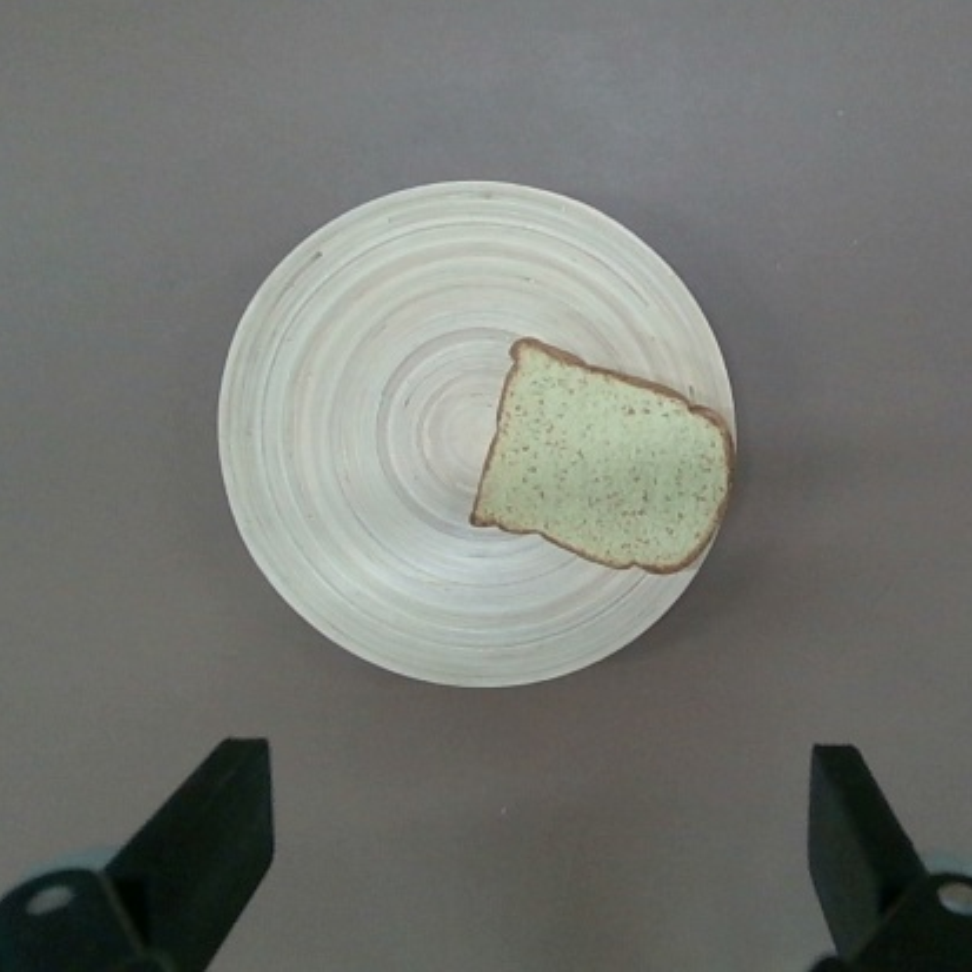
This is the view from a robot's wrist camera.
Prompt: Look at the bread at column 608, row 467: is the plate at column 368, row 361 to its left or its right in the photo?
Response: Left.

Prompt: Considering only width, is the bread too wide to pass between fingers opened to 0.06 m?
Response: Yes.

